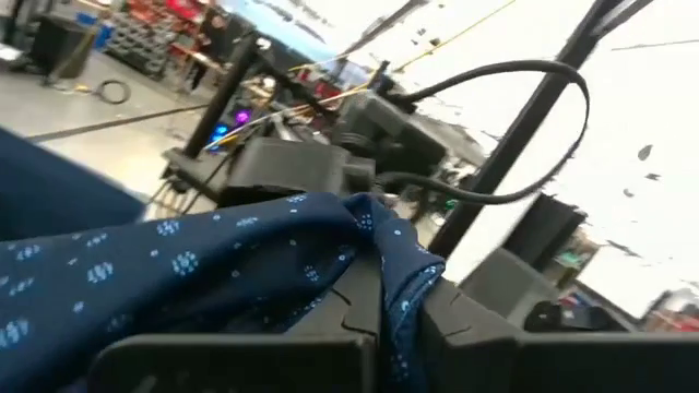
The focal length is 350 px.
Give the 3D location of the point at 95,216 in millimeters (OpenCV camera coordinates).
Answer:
(-363, 24, 495)

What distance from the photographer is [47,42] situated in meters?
3.408

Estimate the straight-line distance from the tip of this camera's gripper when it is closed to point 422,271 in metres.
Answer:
0.028

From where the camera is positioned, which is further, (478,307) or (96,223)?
(96,223)

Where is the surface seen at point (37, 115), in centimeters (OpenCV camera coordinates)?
(-260.6, -70.2, 289.5)

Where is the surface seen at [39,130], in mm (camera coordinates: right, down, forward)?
(-2438, -542, 2726)

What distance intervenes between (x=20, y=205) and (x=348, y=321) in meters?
0.621

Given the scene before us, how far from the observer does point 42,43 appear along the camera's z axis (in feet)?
11.156

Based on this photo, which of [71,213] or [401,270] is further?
[71,213]

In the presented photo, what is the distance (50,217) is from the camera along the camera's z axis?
490 millimetres

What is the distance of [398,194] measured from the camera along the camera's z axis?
0.211m

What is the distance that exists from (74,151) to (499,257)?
319.7 centimetres

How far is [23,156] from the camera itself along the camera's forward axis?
0.471m

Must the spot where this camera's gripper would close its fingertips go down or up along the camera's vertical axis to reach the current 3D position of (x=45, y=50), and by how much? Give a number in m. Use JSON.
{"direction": "up", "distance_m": 1.480}

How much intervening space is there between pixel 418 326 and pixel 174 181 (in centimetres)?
112.8

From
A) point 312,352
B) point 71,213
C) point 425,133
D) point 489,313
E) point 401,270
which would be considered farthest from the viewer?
point 71,213

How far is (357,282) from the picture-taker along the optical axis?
80 millimetres

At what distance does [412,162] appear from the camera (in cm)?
21.0

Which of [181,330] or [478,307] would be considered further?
[181,330]

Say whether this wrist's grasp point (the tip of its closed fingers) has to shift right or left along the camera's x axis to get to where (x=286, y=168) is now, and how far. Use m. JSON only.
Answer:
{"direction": "left", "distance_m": 0.039}

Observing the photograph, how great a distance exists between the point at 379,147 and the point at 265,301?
12.6cm

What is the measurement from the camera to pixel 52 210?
19.21 inches

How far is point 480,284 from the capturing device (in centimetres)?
220.7

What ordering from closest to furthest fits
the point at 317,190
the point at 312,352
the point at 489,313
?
the point at 312,352 → the point at 489,313 → the point at 317,190

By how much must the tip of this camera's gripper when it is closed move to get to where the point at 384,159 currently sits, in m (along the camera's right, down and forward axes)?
(0.009, -0.042, 0.098)

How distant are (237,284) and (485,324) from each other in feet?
0.241
